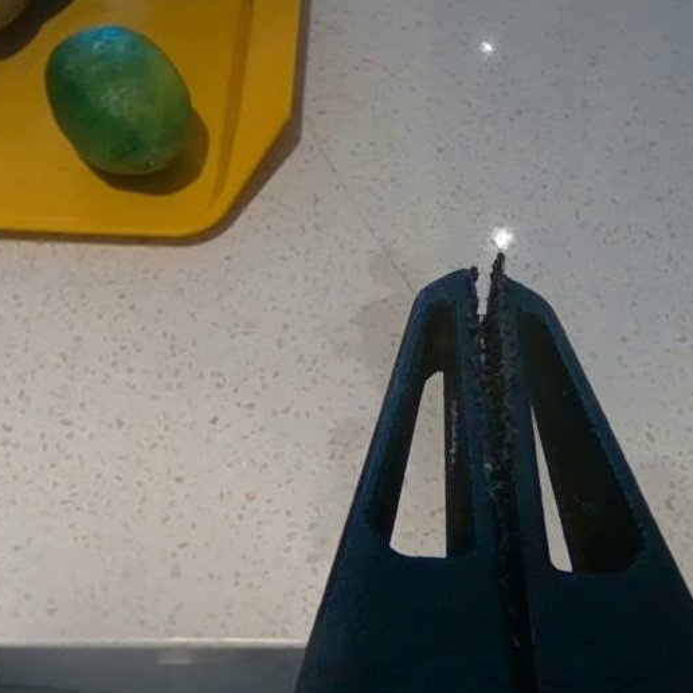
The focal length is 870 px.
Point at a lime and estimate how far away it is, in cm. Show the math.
Position in the image: (113, 79)
Edges: (71, 36), (167, 164)
Apparent span = √((167 - 71)² + (164 - 36)²) = 160 px
True span ≈ 7.0 cm
Depth = focal length × true span / apparent span = 870 × 7.0 / 160 = 38.1 cm
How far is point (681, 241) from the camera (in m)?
0.425
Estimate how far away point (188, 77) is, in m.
0.471
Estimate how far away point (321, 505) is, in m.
0.353
